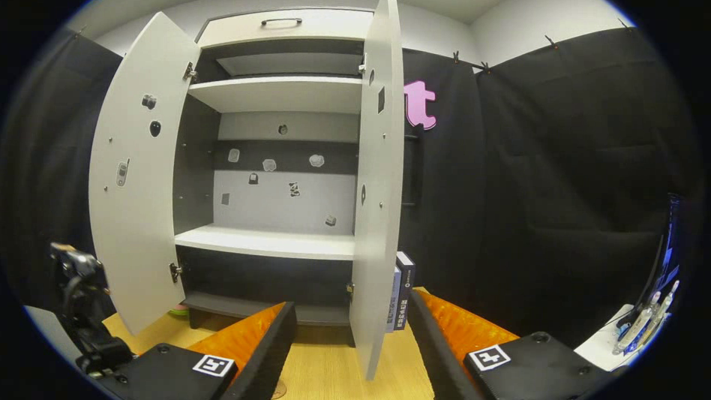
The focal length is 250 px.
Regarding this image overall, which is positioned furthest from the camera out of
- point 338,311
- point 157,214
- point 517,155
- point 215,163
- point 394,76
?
point 517,155

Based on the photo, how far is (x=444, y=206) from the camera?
106.9cm

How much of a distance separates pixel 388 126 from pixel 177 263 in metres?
0.621

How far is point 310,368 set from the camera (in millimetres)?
482

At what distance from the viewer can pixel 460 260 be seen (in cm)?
109.7

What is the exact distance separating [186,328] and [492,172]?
149.6 cm

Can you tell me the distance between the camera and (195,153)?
588 mm

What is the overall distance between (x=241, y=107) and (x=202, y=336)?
87.0 centimetres

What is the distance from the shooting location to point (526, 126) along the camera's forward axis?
0.875 m

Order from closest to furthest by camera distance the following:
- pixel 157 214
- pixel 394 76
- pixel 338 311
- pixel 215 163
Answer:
pixel 394 76
pixel 157 214
pixel 338 311
pixel 215 163

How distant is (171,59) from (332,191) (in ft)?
2.330

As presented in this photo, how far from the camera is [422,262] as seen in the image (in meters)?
1.068

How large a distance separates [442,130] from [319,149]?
61.9 centimetres

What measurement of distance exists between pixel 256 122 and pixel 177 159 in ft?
1.229

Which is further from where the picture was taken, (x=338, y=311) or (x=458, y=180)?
(x=458, y=180)

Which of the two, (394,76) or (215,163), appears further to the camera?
(215,163)

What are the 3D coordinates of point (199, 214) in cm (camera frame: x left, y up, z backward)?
(49.9, -5.3, -64.8)

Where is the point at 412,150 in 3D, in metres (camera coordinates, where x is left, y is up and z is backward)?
(-0.260, 0.252, -1.035)

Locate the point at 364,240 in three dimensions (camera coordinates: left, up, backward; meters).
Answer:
(-0.018, -0.087, -0.448)

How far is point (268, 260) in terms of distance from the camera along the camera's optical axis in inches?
32.92

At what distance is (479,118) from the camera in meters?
1.091

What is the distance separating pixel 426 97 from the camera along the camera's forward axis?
3.437ft

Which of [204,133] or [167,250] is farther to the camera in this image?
[204,133]
